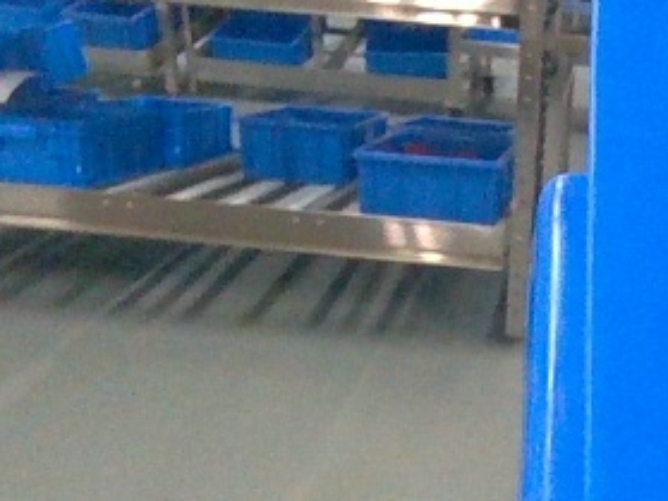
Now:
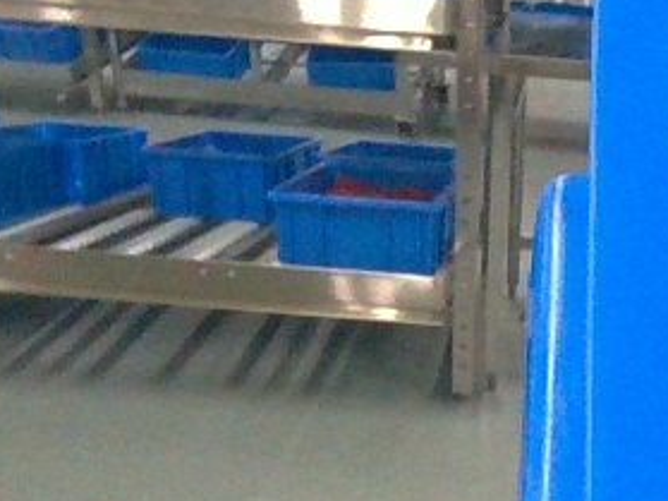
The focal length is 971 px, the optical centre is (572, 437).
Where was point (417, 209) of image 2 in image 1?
[483, 167]
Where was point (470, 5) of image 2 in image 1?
out of view
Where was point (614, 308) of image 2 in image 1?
moved
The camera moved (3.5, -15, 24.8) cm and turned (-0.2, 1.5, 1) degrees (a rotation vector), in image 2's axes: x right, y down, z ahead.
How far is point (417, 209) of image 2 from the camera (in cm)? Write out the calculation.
Match in image 1: (483, 167)
Lens distortion: small
Corrected for the turn = (483, 167) rotated by (0.2, -1.5, -1) degrees = (452, 164)
Parallax in y = 164 - 209 = -45 px
Pixels from centre = 164 - 437 = -273 px
Depth = (focal length * move down - pixels from centre * move ahead) / parallax = (971 * (-15) - (-273) * 24.8) / (-45) = (-14565 - (-6770.4)) / (-45) = -7794.6 / (-45) = 173.2 cm
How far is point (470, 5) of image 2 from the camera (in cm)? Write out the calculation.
Match in image 1: out of view, so can't triangulate
Depth by eye ≈ 170.0 cm
